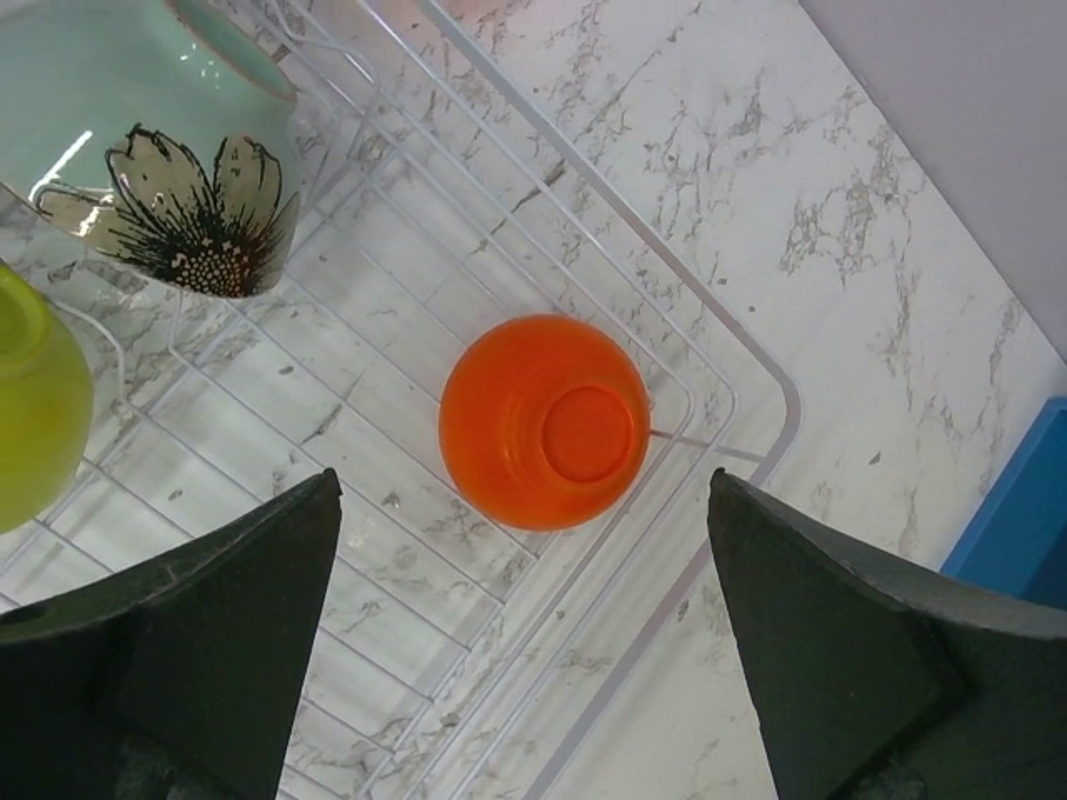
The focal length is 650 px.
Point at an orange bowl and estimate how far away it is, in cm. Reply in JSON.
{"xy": [546, 417], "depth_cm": 28.2}
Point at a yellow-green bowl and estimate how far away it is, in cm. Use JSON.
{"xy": [45, 382], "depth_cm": 21.8}
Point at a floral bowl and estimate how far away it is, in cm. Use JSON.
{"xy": [145, 142], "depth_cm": 19.3}
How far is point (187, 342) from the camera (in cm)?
31.1
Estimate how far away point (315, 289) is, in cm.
32.8
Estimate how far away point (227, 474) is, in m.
0.317
